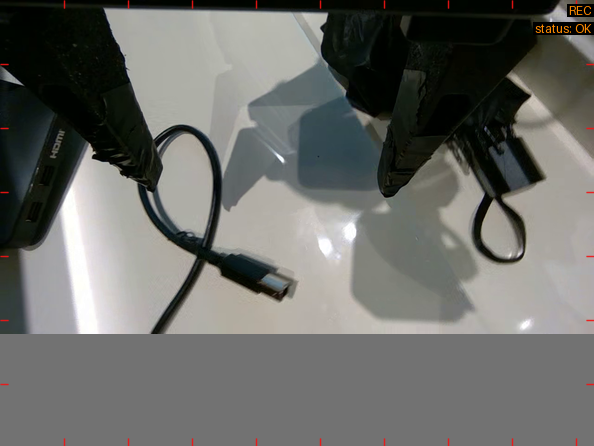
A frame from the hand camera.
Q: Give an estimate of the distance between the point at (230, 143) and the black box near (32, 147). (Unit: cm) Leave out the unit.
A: 15.0
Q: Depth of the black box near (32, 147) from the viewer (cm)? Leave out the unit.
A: 21.1
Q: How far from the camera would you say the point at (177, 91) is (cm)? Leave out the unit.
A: 21.0
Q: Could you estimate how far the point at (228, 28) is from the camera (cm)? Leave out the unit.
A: 21.3
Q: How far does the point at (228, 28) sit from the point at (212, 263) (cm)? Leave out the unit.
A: 16.0
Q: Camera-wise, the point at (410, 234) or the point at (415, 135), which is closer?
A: point at (415, 135)
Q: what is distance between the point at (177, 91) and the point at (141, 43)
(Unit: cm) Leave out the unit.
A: 6.4
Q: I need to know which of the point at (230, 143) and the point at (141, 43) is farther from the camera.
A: point at (141, 43)
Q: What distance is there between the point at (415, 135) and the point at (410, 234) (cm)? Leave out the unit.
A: 19.2
